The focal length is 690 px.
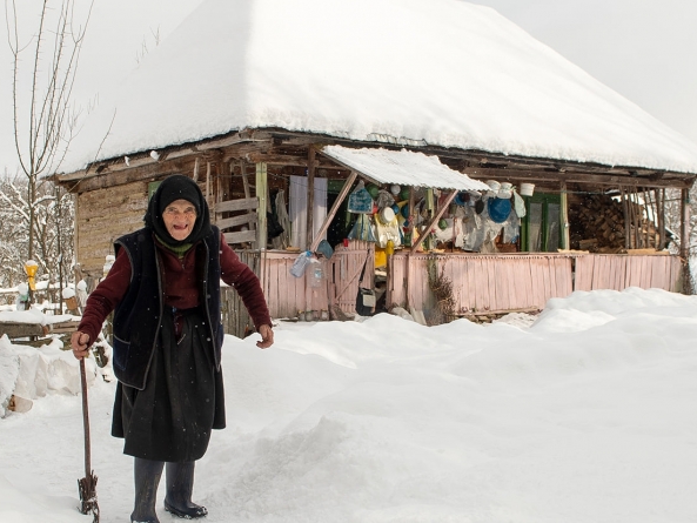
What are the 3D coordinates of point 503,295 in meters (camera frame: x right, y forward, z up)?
(2.72, 12.09, -0.60)

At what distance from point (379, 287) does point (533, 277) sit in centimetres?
317

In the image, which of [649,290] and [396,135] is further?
[649,290]

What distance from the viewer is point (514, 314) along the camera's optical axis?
12.4 meters

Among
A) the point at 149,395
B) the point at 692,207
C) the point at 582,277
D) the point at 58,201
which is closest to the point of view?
the point at 149,395

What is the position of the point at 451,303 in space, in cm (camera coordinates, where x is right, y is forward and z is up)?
(167, 1116, -68)

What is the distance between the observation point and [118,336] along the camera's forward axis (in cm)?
300

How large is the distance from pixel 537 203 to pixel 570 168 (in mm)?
1313

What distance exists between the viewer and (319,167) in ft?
38.6

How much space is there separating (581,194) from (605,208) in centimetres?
71

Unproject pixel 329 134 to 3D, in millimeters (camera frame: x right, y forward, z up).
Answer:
(-287, 10410, 1926)

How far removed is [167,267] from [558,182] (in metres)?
13.5

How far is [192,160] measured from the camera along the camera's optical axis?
1179cm

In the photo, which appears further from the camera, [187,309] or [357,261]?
[357,261]

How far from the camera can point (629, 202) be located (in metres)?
16.2

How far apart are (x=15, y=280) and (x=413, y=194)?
24.9 m

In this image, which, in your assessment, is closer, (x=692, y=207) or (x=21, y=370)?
(x=21, y=370)

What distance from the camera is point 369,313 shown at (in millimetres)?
10486

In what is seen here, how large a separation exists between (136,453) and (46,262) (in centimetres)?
604

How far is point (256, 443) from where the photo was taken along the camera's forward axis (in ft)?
12.5

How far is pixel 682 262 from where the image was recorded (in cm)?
1579

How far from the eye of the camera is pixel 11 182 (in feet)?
94.1

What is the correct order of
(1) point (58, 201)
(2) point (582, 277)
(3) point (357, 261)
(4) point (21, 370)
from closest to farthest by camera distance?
(4) point (21, 370)
(1) point (58, 201)
(3) point (357, 261)
(2) point (582, 277)
